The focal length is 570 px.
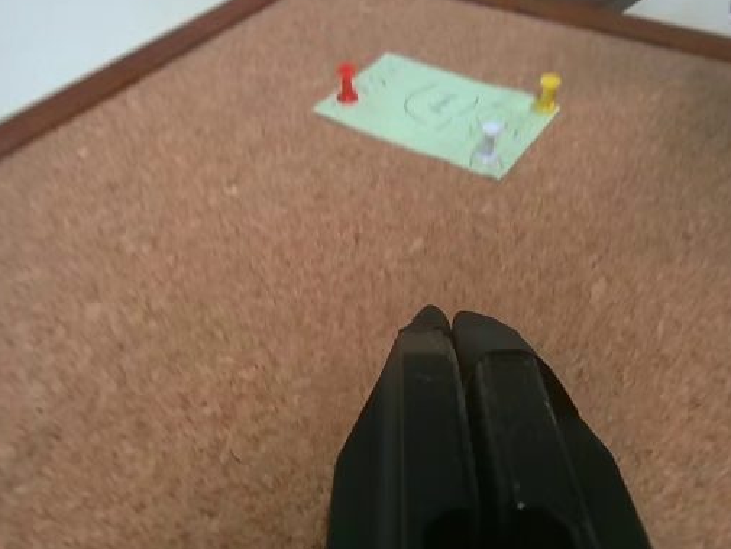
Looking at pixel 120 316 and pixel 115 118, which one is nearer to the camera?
pixel 120 316

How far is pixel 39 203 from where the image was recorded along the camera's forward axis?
17.8cm

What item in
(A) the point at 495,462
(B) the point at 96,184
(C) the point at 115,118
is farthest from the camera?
(C) the point at 115,118

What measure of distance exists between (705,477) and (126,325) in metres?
0.134

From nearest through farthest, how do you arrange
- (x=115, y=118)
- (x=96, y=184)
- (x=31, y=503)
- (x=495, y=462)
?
(x=495, y=462), (x=31, y=503), (x=96, y=184), (x=115, y=118)

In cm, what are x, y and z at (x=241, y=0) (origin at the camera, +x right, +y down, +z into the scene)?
(-5.8, -12.7, 26.9)

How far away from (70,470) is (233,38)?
19.2 centimetres

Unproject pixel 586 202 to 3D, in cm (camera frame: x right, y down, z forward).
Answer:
(6.5, -2.1, 16.4)

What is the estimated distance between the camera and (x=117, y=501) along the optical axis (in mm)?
113

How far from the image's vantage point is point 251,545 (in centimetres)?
10.5

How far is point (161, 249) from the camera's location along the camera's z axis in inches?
6.32

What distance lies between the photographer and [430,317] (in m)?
0.103

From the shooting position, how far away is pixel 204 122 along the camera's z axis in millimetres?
203

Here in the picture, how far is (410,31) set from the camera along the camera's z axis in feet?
0.803

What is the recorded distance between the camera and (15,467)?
0.392 feet

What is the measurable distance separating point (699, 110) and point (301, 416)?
0.174 metres

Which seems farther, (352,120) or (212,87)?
(212,87)

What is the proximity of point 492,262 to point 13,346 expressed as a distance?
0.120 metres

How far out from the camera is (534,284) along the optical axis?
14.3 cm

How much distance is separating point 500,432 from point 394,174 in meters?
0.124

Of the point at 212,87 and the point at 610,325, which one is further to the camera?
the point at 212,87

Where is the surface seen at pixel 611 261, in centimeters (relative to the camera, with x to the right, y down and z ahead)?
(6.5, -0.3, 14.7)

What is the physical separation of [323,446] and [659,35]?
217mm
